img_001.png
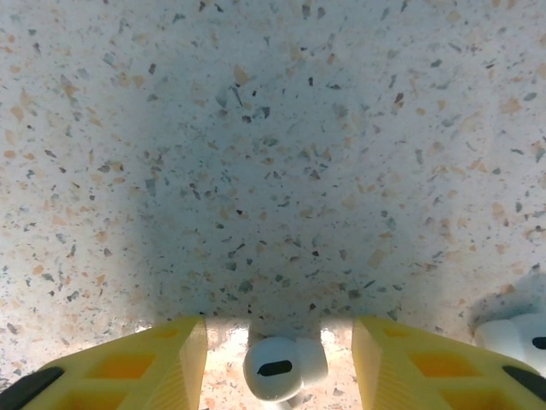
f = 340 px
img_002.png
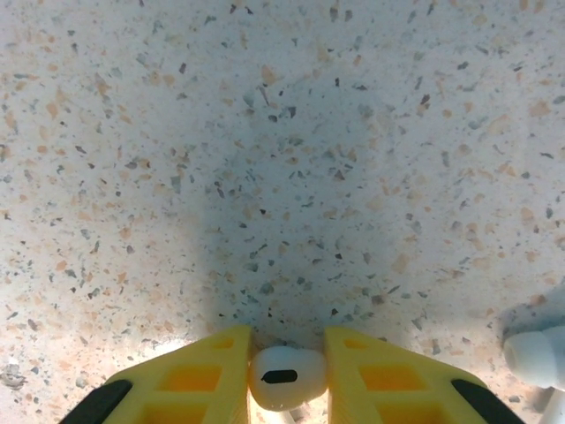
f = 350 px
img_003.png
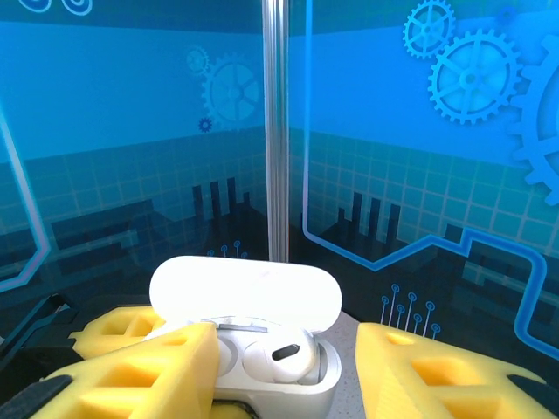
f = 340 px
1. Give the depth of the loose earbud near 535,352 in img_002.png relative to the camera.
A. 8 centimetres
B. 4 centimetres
A
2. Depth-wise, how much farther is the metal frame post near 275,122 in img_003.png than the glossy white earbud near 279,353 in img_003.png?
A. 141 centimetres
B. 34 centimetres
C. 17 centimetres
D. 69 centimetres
D
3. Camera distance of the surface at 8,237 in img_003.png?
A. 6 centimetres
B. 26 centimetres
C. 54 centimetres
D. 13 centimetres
C
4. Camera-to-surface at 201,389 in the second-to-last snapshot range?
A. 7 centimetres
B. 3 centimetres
A
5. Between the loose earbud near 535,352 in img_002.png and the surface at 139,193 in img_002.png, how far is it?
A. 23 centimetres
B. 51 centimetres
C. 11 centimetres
C
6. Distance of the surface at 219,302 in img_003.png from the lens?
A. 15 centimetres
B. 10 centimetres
B
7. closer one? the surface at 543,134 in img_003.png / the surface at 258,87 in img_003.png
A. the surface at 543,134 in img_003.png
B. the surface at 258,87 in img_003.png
A
